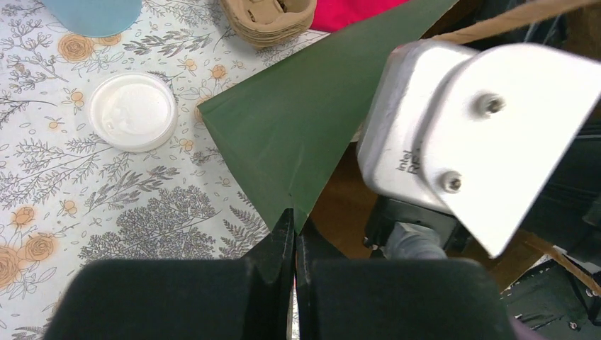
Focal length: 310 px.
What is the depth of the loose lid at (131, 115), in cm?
36.1
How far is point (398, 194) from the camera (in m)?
0.081
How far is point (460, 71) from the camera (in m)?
0.070
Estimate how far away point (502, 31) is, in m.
0.110
